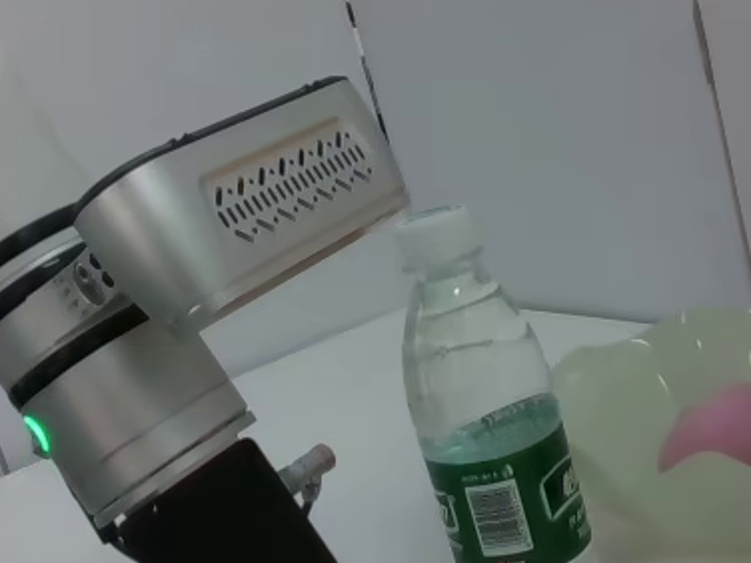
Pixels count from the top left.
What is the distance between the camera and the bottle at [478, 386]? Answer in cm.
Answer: About 47.6 cm.
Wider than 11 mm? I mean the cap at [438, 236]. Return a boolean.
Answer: True
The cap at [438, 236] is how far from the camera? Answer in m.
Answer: About 0.469 m.
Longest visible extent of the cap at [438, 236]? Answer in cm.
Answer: About 3.2 cm.
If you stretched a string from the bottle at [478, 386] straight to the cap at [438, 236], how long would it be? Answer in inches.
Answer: About 2.4 in.
